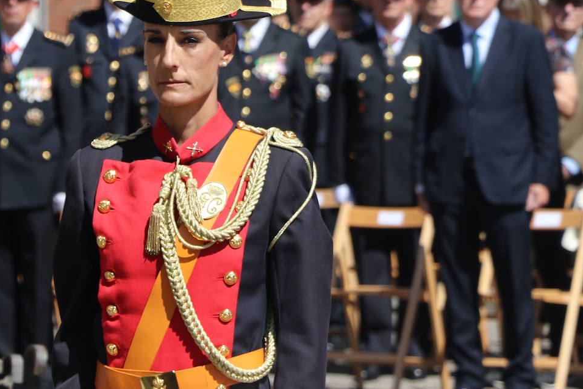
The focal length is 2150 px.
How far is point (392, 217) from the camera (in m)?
11.753
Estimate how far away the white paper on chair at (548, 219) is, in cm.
1111.4
